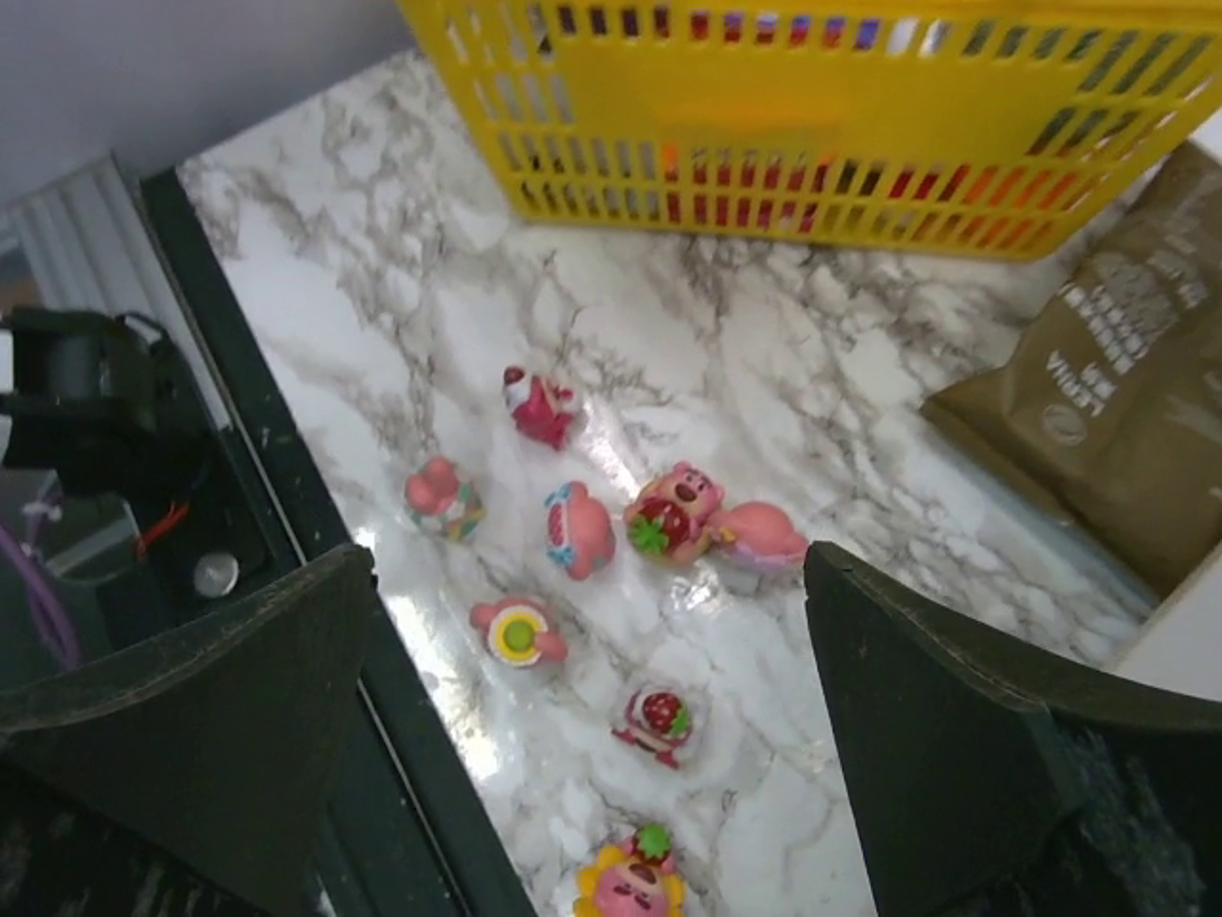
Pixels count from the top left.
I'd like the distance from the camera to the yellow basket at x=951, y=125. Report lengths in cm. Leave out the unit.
40
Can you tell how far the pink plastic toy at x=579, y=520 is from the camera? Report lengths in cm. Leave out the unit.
43
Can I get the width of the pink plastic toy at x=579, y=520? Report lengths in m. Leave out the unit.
0.04
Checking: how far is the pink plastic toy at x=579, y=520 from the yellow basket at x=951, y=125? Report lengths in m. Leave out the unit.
0.29
